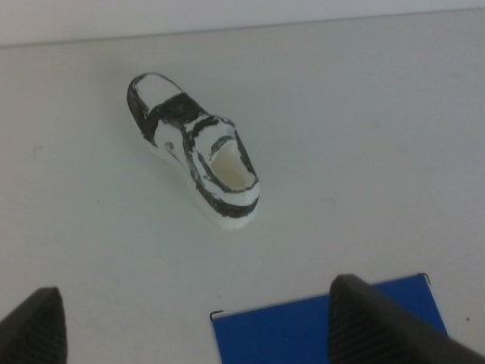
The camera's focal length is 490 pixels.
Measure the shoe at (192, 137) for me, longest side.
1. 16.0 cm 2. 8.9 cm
1
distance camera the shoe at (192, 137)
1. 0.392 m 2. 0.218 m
1
